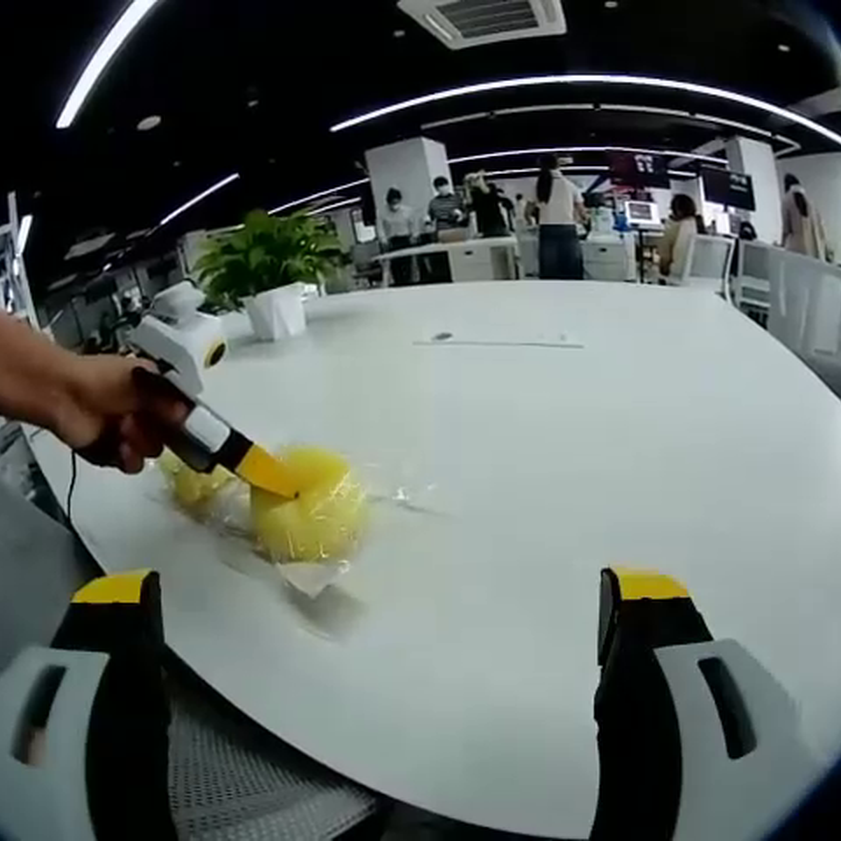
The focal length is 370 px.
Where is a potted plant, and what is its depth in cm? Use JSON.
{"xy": [256, 270], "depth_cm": 77.8}
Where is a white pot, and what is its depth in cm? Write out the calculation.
Pixel: (275, 310)
Edge pixels: (250, 321), (303, 307)
Size in pixels = √((303 − 250)² + (321 − 307)²) = 55 px
Actual size ≈ 13.7 cm
Depth = focal length × actual size / size in pixels = 370 × 13.7 / 55 = 92.2 cm
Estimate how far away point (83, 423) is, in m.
0.20
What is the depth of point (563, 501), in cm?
24.4
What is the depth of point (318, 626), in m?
0.19
